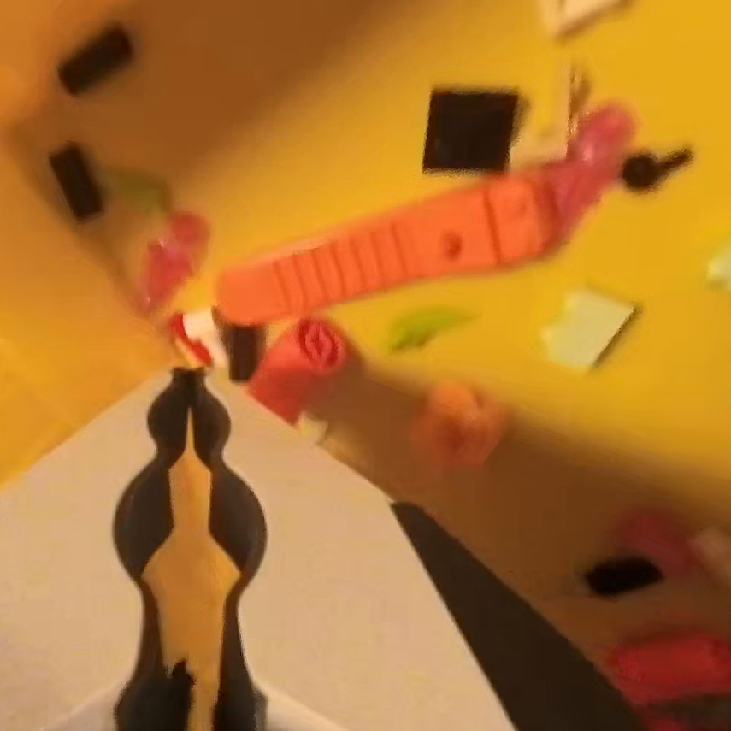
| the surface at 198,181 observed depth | 162 millimeters |
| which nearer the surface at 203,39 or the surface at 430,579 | the surface at 430,579 |
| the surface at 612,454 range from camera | 187 millimeters |
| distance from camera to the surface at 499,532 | 202 millimeters |
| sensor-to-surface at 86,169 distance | 159 millimeters |
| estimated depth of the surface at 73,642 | 67 millimeters |
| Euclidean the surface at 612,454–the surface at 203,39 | 135 millimeters |
